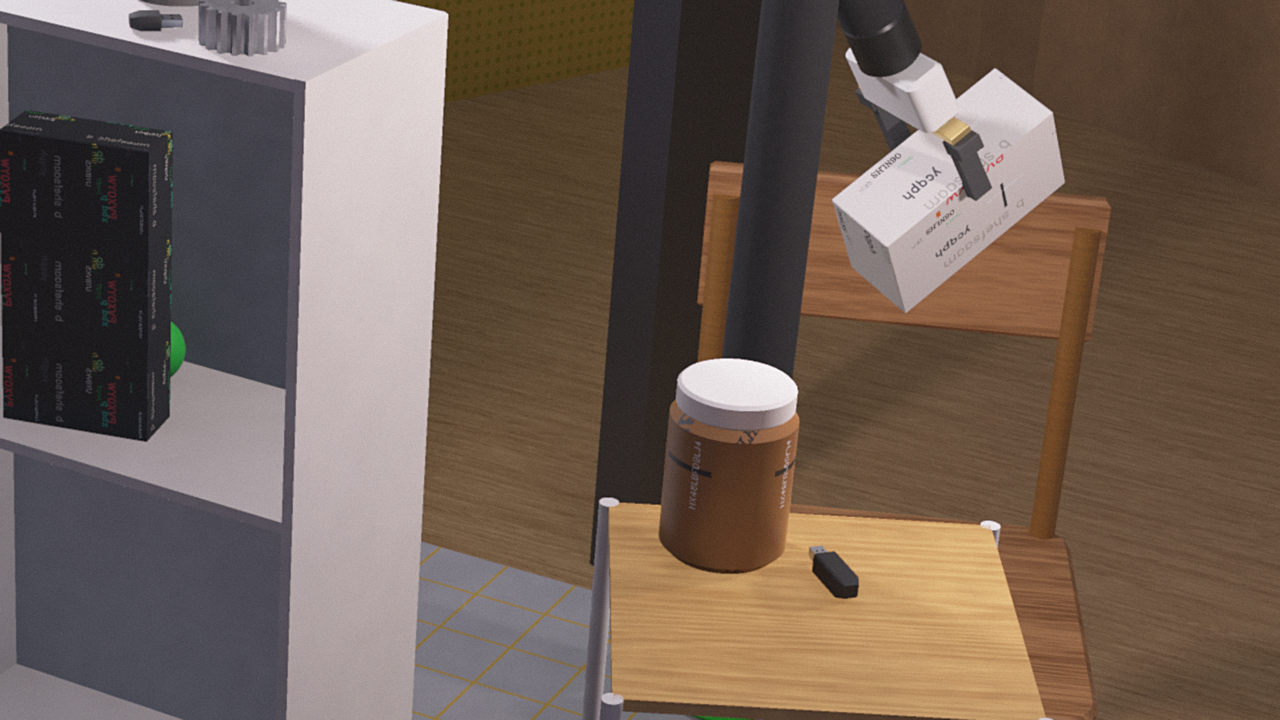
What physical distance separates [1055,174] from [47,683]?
2.825 feet

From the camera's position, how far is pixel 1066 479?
168.03 inches

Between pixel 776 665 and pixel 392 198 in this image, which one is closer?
pixel 776 665

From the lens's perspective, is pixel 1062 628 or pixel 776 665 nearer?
pixel 776 665

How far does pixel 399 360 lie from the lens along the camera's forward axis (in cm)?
167.3

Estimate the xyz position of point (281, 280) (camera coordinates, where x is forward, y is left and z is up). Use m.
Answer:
(1.739, 0.223, 0.050)

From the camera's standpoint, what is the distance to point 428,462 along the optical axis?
163.43 inches

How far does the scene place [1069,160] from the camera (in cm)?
563.4

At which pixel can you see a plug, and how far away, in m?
[154,20], 1.546 m

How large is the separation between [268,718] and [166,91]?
1.415ft

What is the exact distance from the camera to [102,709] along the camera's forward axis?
6.251 feet

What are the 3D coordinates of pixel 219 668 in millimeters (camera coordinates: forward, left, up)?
(1871, 282, -207)

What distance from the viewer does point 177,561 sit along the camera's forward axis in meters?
1.855

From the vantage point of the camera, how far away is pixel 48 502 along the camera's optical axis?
1.887 metres

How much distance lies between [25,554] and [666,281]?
1.880 m

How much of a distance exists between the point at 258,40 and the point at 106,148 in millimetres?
142

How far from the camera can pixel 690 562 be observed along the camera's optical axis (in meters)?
1.539
